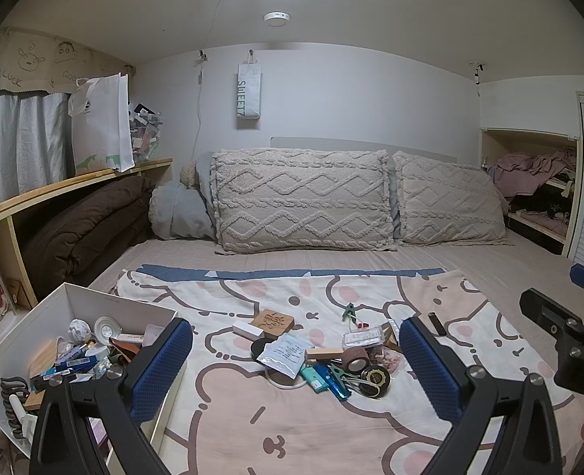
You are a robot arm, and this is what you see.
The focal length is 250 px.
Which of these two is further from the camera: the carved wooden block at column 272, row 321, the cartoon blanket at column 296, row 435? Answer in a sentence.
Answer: When the carved wooden block at column 272, row 321 and the cartoon blanket at column 296, row 435 are compared by camera distance, the farther is the carved wooden block.
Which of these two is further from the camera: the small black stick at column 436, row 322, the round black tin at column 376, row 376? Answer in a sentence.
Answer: When the small black stick at column 436, row 322 and the round black tin at column 376, row 376 are compared by camera distance, the farther is the small black stick.
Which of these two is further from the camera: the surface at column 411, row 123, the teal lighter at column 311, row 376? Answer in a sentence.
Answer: When the surface at column 411, row 123 and the teal lighter at column 311, row 376 are compared by camera distance, the farther is the surface at column 411, row 123.
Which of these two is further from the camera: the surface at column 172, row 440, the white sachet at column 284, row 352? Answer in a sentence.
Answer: When the surface at column 172, row 440 and the white sachet at column 284, row 352 are compared by camera distance, the farther is the white sachet at column 284, row 352.
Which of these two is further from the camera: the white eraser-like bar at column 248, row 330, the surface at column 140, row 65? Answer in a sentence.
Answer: When the white eraser-like bar at column 248, row 330 and the surface at column 140, row 65 are compared by camera distance, the farther is the surface at column 140, row 65.
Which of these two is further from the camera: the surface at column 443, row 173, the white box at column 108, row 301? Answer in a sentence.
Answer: When the surface at column 443, row 173 and the white box at column 108, row 301 are compared by camera distance, the farther is the surface at column 443, row 173.
